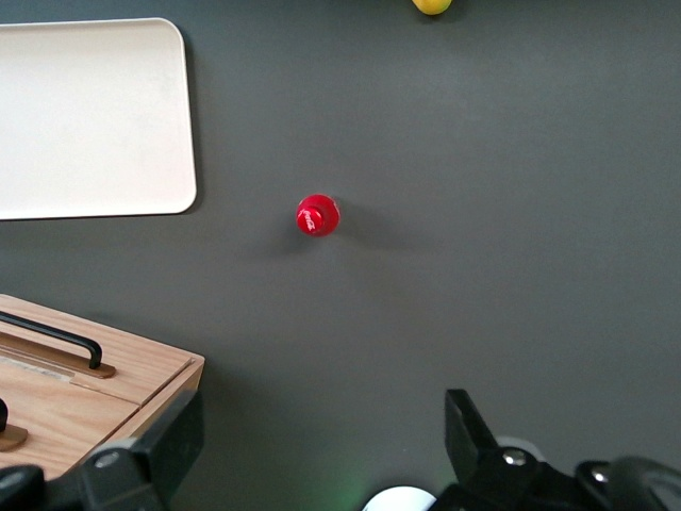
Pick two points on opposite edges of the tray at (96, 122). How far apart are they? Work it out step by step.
Real size ~ 26.3 cm
Opposite edges: (91, 21), (98, 215)
Size in pixels = sqrt((98 - 91)**2 + (215 - 21)**2) = 194 px
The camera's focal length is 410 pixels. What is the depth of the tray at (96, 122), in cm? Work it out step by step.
Distance from the camera = focal length * real size / size in pixels = 410 * 26.3 / 194 = 55.6 cm
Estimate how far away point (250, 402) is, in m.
0.62
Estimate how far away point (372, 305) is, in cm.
59.9
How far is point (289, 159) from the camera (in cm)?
57.4
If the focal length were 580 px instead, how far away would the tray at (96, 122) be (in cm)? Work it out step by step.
Distance from the camera = focal length * real size / size in pixels = 580 * 26.3 / 194 = 78.6 cm
